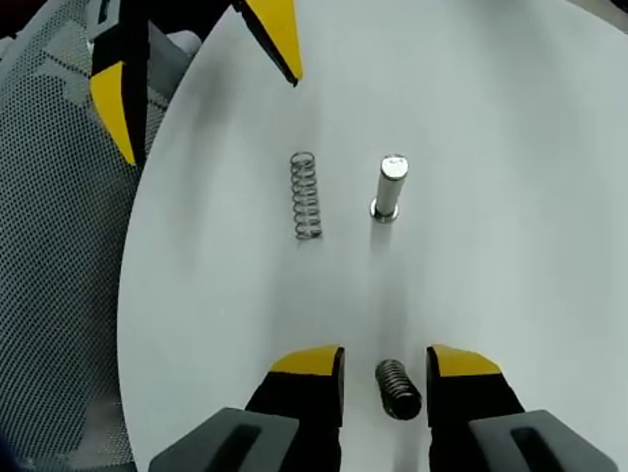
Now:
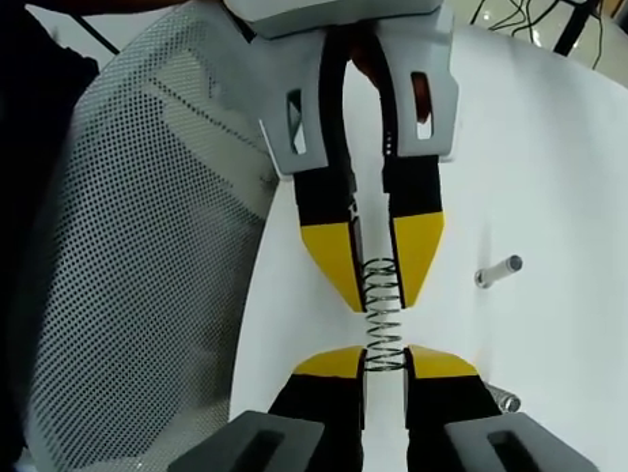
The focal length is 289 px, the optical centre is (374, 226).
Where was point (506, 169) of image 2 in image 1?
[419, 72]
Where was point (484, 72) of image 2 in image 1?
out of view
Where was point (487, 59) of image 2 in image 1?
out of view
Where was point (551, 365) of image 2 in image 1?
[502, 327]
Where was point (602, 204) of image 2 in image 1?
[563, 114]
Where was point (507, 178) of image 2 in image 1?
[420, 81]
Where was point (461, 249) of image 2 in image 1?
[348, 166]
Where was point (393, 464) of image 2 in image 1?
hidden
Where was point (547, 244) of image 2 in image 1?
[482, 156]
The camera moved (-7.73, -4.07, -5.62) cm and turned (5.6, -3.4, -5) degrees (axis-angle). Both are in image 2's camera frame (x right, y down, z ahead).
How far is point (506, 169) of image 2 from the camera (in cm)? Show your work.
Match in image 1: (419, 72)
Lens distortion: too large to triangulate
Estimated depth ≈ 27.2 cm
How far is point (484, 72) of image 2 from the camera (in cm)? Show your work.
Match in image 1: out of view, so can't triangulate
Estimated depth ≈ 33.1 cm
